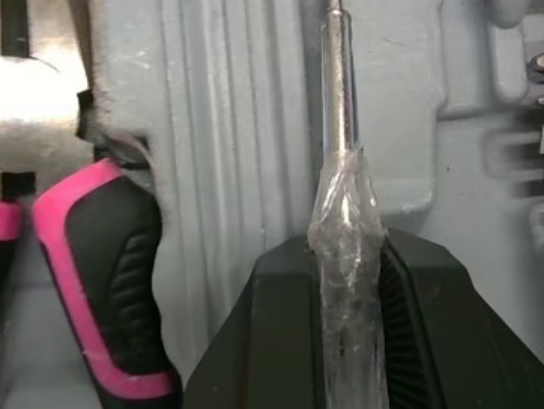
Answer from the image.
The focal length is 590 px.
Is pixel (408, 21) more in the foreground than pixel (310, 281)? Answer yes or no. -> No
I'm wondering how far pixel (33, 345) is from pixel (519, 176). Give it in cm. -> The segment joining pixel (519, 176) and pixel (33, 345) has a length of 10.0 centimeters.
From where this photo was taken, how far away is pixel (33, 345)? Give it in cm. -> Looking through the camera, pixel (33, 345) is about 11.5 centimeters away.
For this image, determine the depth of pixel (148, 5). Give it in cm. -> Along the camera's viewing axis, pixel (148, 5) is 11.2 centimeters out.
